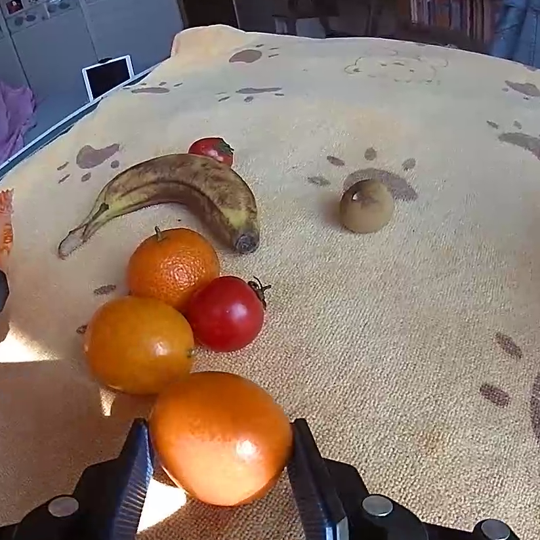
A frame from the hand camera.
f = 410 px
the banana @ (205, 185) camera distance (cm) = 20.5
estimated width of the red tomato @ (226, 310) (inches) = 1.2
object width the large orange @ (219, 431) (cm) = 4.0
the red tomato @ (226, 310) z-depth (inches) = 6.0
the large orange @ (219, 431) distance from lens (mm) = 102
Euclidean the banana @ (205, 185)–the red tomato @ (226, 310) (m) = 0.088
